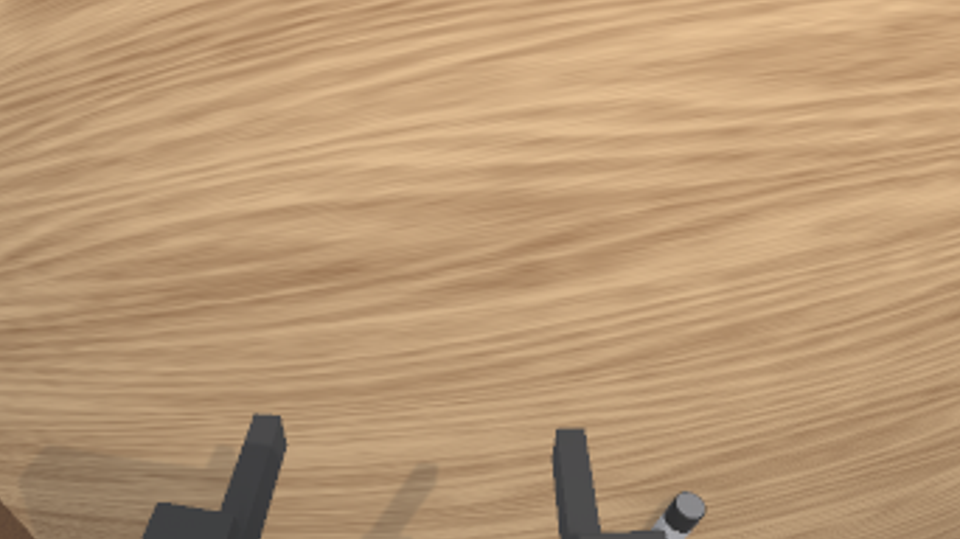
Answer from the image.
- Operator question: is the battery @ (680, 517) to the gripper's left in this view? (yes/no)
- no
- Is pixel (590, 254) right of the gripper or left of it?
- That's right.
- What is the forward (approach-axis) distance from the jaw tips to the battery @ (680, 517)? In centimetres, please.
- Around 4.6 cm to go.
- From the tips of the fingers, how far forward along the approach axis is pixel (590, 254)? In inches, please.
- 2.2 in from the fingertips.
